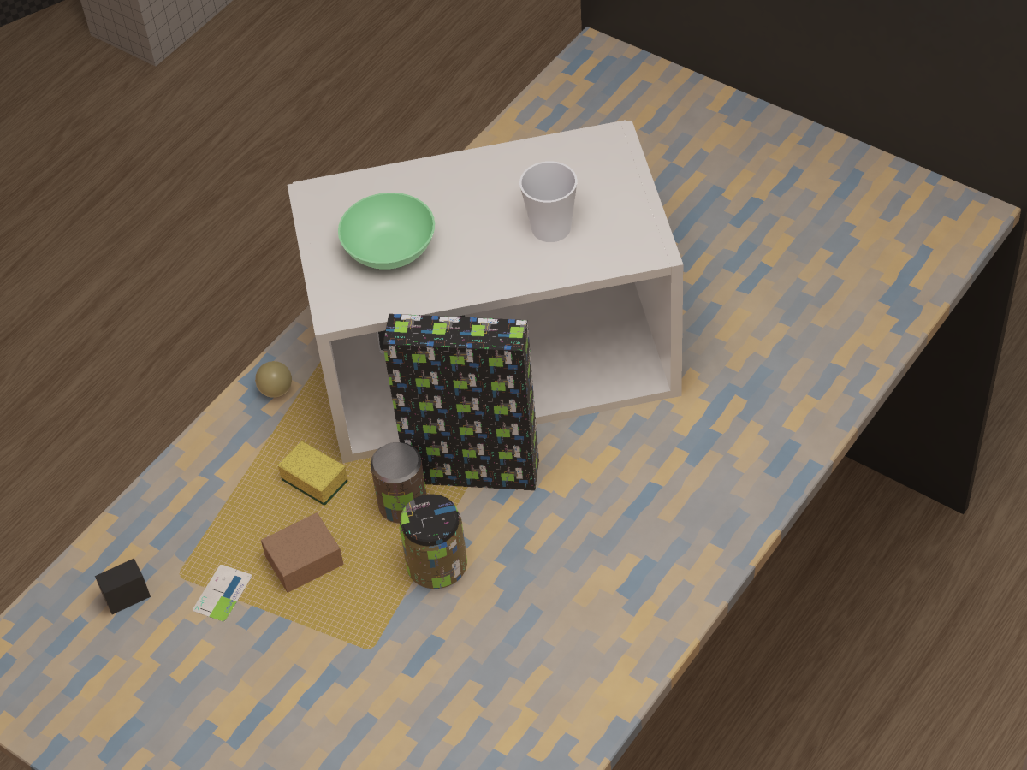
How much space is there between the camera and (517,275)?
9.093 ft

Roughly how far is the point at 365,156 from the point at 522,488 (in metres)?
1.886

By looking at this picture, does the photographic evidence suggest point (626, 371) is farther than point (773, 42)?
No

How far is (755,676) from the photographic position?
3669 mm

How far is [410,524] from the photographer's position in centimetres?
272.6

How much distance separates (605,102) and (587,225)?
0.656 m

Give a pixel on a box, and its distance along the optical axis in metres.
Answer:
[465, 398], 2.744 metres

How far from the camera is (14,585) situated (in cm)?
389.9

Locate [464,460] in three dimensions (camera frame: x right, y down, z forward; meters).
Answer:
(-0.072, 0.111, 2.861)

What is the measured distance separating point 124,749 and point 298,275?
6.146 ft

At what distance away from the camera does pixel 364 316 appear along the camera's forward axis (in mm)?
2739

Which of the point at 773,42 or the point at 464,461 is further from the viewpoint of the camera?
the point at 773,42

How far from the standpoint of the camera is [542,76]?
136.76 inches

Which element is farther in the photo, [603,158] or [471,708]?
[603,158]

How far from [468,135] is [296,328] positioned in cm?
160.8

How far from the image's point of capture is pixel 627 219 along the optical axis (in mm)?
2827

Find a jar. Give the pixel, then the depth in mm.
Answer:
(433, 541), 2710 mm

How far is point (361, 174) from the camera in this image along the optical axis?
2919 mm

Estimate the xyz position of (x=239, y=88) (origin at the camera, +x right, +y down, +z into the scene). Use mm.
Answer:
(-676, -731, 4791)
